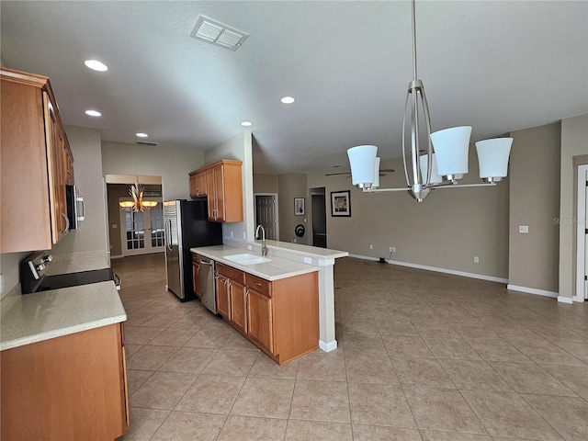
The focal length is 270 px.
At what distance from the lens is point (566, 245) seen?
156 inches

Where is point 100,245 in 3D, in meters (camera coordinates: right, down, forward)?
(-2.81, 0.37, 3.98)

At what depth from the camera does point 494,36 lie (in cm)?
191

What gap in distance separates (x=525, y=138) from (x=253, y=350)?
5.12m

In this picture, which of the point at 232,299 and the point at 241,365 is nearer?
the point at 241,365

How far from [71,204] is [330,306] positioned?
2406 mm

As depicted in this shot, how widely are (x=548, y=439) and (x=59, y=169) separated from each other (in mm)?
3559

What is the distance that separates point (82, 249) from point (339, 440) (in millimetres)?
4044

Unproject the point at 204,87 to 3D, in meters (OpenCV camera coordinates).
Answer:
(-0.86, -1.27, 2.62)

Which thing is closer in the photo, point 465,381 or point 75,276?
point 465,381

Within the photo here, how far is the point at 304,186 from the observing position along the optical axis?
30.0 feet

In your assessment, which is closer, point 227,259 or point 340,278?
point 227,259

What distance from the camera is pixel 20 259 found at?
2158mm

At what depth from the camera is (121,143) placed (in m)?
4.65

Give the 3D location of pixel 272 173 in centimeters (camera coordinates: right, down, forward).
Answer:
(-68, -149, 866)

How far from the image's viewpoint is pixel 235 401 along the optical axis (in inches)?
82.0

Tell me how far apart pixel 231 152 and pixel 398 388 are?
12.4 feet

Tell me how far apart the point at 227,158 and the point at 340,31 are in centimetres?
306

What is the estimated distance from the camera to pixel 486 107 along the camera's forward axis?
3.32 m

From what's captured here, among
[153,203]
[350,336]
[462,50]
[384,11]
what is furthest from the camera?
[153,203]

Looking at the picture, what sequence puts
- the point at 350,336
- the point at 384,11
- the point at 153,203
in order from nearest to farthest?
the point at 384,11
the point at 350,336
the point at 153,203

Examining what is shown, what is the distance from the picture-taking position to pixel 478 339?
2.98 metres

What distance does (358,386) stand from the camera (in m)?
2.23
